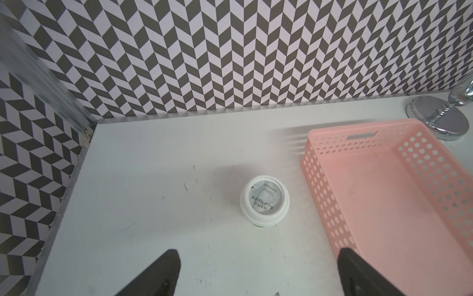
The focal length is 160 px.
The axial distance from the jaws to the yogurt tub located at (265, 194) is 14 centimeters.
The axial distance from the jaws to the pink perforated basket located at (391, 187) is 22 centimeters.
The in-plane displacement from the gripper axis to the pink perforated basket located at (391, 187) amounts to 30 centimeters right and 12 centimeters down.
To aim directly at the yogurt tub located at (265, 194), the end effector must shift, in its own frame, down.
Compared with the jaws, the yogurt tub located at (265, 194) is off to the right.
